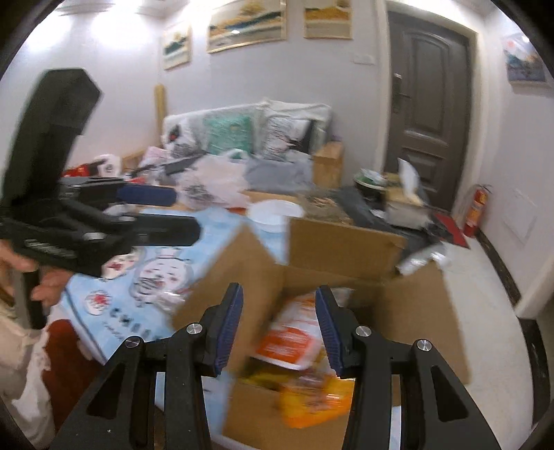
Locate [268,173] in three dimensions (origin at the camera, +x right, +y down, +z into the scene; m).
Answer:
(-0.050, -0.399, 1.326)

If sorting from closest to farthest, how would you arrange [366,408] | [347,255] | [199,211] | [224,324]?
[366,408] → [224,324] → [347,255] → [199,211]

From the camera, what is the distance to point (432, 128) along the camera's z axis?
137.2 centimetres

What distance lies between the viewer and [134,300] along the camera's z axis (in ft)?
1.096

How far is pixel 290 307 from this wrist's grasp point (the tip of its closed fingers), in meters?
0.106

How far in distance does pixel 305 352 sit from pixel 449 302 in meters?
0.139

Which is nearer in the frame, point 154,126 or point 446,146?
point 446,146

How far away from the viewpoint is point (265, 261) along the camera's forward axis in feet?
0.797

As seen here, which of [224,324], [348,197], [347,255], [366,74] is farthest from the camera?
[366,74]

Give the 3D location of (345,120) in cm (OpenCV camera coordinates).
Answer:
(56.3, -93.8, 148.1)

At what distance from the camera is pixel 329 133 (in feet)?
5.087

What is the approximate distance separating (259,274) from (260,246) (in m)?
0.032

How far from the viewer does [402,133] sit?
4.994 feet

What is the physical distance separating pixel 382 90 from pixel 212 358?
1.889m

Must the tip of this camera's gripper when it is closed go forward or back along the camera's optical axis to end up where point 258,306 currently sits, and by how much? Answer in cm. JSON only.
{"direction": "forward", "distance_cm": 8.6}

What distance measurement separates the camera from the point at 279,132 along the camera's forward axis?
151.5 centimetres

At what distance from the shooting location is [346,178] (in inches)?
68.57

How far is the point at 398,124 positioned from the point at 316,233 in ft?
6.339

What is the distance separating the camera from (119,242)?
0.344 feet

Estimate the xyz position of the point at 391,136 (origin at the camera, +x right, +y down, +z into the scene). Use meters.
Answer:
(1.047, -0.907, 1.579)

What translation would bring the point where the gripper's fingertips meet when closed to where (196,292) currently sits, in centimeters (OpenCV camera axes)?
(-6.5, 0.9, 3.0)

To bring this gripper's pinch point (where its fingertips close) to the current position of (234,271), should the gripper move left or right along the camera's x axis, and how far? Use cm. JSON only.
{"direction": "left", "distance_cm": 4.2}

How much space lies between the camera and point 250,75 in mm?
1492

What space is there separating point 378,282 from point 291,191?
0.914 metres

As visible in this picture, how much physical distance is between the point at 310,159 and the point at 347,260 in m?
1.438

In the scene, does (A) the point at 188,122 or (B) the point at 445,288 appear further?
(A) the point at 188,122

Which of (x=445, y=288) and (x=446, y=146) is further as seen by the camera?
(x=446, y=146)
